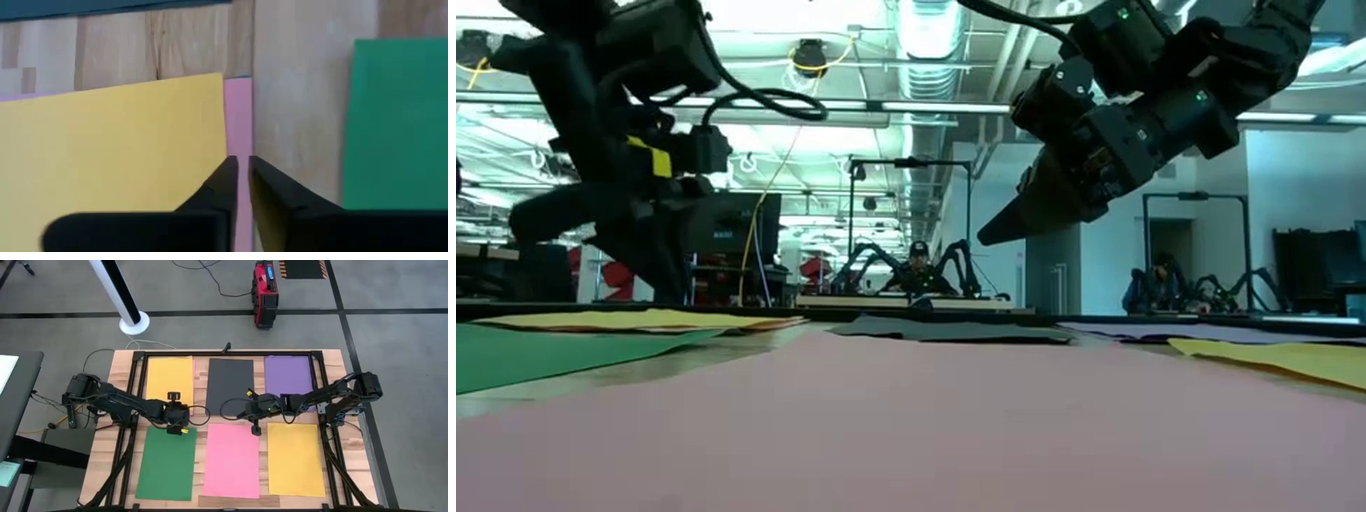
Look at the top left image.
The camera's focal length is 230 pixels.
Is the thin pink strip @ column 238, row 126 still farther away than 4in along the line the tool tip is pointing? -> No.
